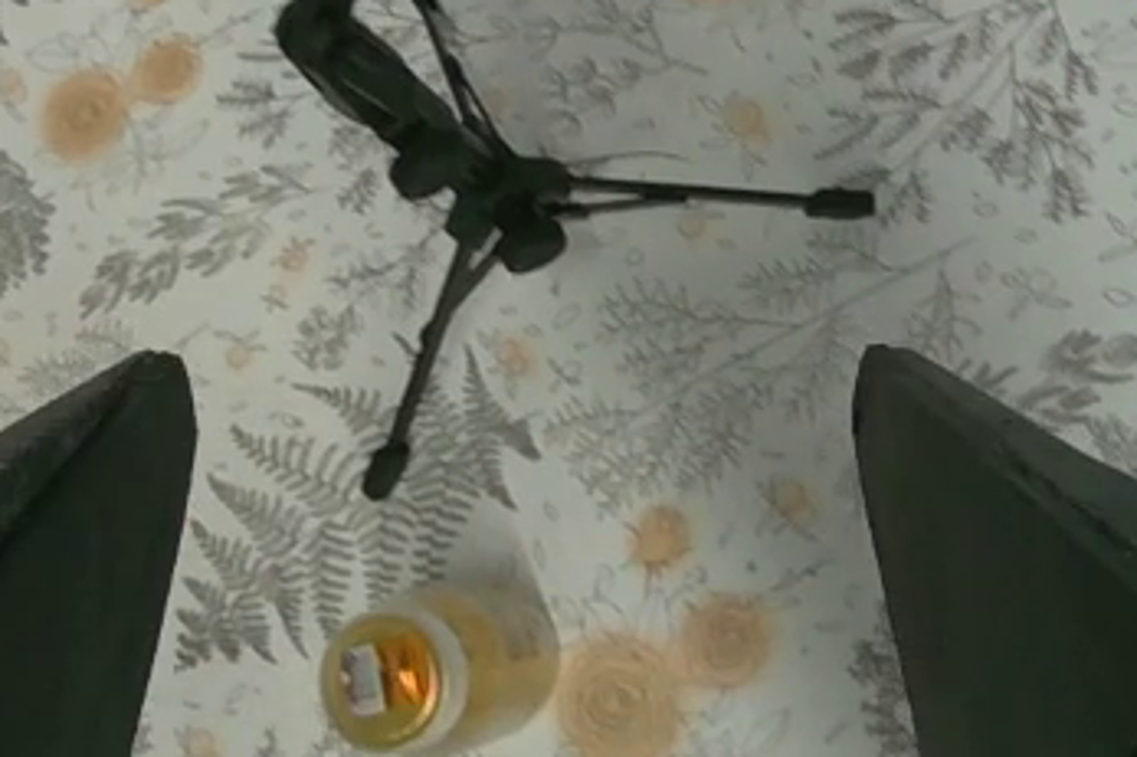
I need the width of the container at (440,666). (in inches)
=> Around 2 inches across.
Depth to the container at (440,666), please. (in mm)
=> The camera is 391 millimeters from the container at (440,666).
